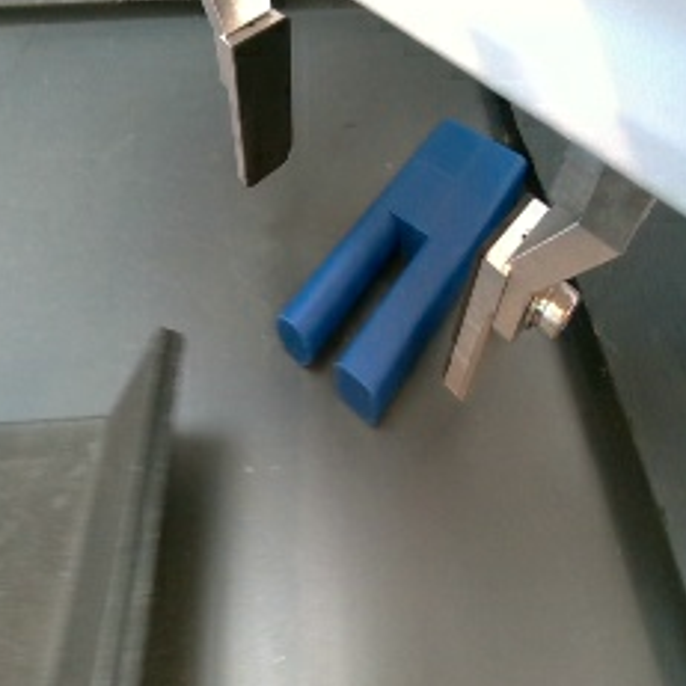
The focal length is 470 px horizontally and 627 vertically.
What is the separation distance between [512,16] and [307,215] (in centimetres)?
12.3

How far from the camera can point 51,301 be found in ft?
0.55

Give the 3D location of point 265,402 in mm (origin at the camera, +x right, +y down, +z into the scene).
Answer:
(-24, 14, 146)

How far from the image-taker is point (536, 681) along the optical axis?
11.1cm

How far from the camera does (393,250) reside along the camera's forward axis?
0.17 metres

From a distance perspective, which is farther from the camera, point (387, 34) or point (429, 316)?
point (387, 34)

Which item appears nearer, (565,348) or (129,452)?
(129,452)

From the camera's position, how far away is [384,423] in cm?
14.3

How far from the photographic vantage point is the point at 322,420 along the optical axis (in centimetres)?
14.4

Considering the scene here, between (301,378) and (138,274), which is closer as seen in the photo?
(301,378)

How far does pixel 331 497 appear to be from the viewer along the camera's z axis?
132mm

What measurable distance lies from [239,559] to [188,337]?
6.2 cm

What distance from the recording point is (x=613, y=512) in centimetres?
13.0

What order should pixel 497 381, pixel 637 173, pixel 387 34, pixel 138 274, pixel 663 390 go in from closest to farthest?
pixel 637 173 < pixel 663 390 < pixel 497 381 < pixel 138 274 < pixel 387 34

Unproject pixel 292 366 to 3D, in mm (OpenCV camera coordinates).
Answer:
(-17, 6, 153)

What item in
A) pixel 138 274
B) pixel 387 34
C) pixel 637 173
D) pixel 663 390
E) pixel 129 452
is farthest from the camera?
pixel 387 34

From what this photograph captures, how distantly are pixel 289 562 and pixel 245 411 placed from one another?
39 mm

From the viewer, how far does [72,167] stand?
20.2cm

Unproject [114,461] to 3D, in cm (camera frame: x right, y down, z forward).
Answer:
(-5.7, 2.2, 11.4)

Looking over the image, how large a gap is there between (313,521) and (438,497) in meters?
0.04

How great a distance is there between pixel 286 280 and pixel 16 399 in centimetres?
9.5

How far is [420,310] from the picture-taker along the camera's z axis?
0.14 m

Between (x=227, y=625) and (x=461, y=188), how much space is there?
131mm
